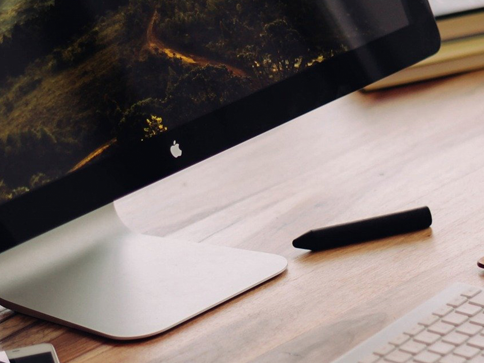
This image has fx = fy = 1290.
From the lens, the black stylus is about 4.3 feet away.
Physically, the black stylus is about 0.5 feet in length.
